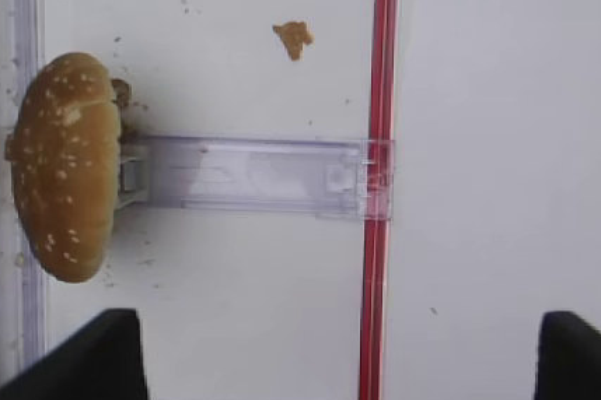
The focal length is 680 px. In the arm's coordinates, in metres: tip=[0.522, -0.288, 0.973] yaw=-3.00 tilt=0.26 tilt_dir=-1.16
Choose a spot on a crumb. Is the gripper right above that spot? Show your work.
Crumb: at (296, 35)
Going straight down, the gripper lands at: (367, 187)
Offset right in the picture ≈ -0.033 m
Offset up in the picture ≈ 0.070 m
Picture right, in the arm's axes = (cos(yaw), sin(yaw)) = (cos(-3.00), sin(-3.00)) = (-0.990, -0.141)
Picture up, in the arm's axes = (-sin(yaw), cos(yaw)) = (0.141, -0.990)
Move = offset right × picture right + offset up × picture up = -0.033 × (-0.990, -0.141) + 0.070 × (0.141, -0.990) = (0.043, -0.065) m
Goal = tip + move = (0.522, -0.288) + (0.043, -0.065) = (0.565, -0.353) m
Distance to move = √(0.043² + (-0.065)²) = 0.078 m
Lined up (within 0.02 m)? 0.078 ≥ 0.02, so no
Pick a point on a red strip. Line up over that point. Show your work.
Red strip: at (367, 381)
Going straight down, the gripper lands at: (367, 187)
Offset right in the picture ≈ 0.002 m
Offset up in the picture ≈ -0.096 m
Picture right, in the arm's axes = (cos(yaw), sin(yaw)) = (cos(-3.00), sin(-3.00)) = (-0.990, -0.141)
Picture up, in the arm's axes = (-sin(yaw), cos(yaw)) = (0.141, -0.990)
Move = offset right × picture right + offset up × picture up = 0.002 × (-0.990, -0.141) + (-0.096) × (0.141, -0.990) = (-0.016, 0.095) m
Goal = tip + move = (0.522, -0.288) + (-0.016, 0.095) = (0.506, -0.193) m
Distance to move = √((-0.016)² + 0.095²) = 0.096 m
Lined up to begin with (within 0.02 m)? 0.096 ≥ 0.02, so no
